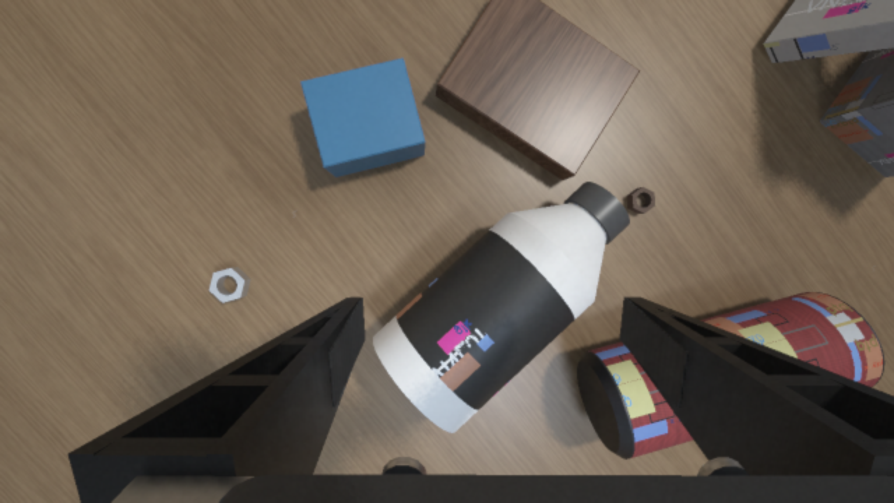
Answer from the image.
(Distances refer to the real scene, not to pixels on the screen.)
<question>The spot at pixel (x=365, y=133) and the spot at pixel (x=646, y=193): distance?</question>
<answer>~15.6 cm</answer>
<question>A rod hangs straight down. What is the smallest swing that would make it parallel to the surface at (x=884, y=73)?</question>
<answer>~0 degrees</answer>
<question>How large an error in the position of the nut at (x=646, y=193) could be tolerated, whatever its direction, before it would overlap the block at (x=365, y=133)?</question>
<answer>~11.7 cm</answer>
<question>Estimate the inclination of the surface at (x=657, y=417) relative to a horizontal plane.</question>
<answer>~1 degree</answer>
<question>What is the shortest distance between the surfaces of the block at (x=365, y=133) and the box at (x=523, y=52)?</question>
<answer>~1.4 cm</answer>
